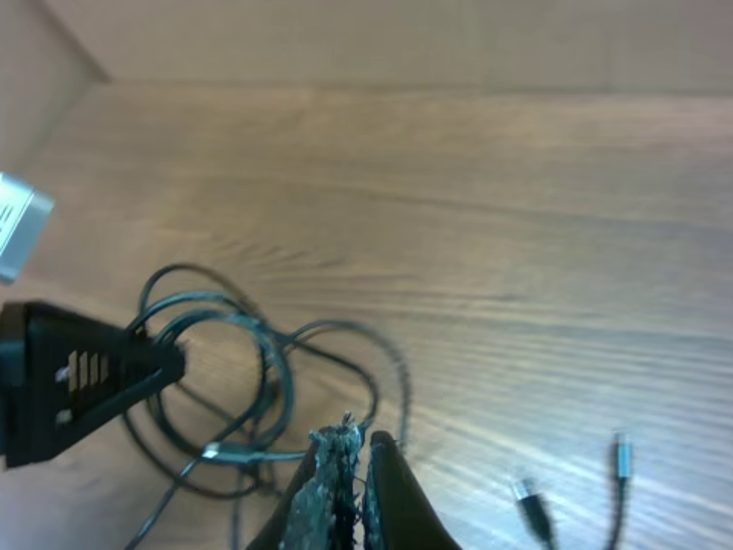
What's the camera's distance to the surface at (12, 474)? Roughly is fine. Roughly 53cm from the viewpoint.
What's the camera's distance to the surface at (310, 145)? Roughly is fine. Roughly 63cm from the viewpoint.
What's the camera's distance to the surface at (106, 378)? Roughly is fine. Roughly 24cm from the viewpoint.
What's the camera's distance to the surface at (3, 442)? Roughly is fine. Roughly 21cm from the viewpoint.
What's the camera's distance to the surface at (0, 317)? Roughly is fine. Roughly 23cm from the viewpoint.
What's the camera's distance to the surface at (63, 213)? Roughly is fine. Roughly 74cm from the viewpoint.
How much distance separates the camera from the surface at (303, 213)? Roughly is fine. It's about 58cm away.
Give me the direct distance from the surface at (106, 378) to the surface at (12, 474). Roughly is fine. Just about 41cm.
